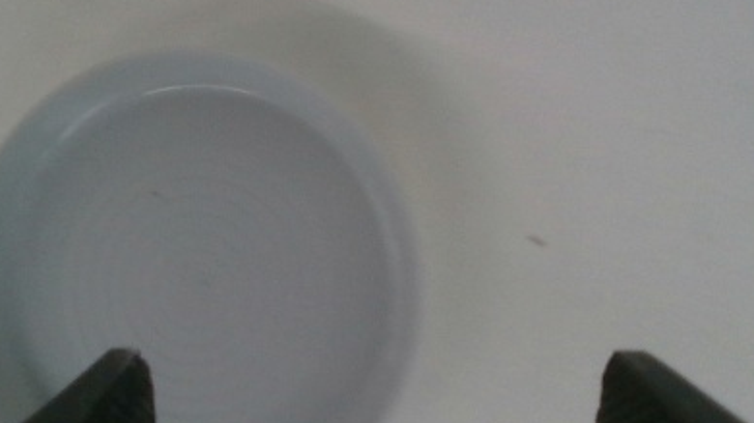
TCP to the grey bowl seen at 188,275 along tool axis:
19.8 cm
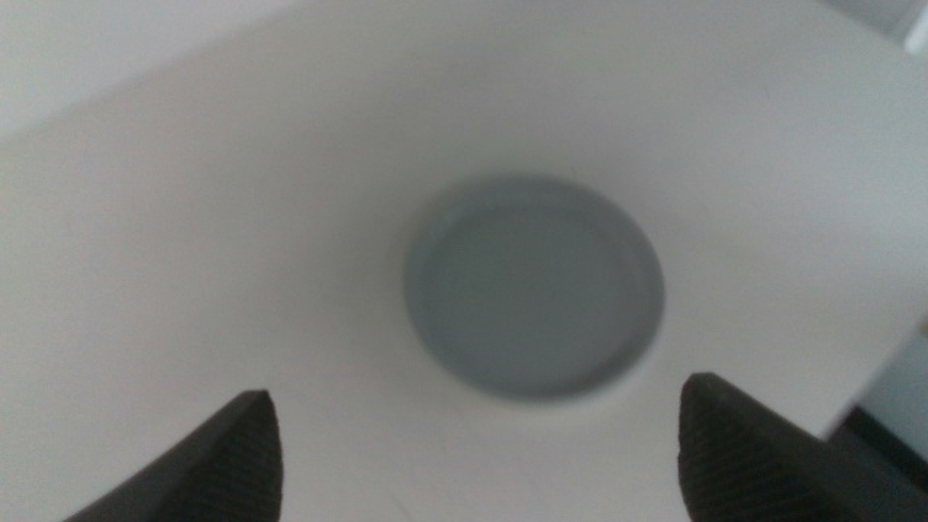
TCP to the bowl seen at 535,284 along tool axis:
33.0 cm
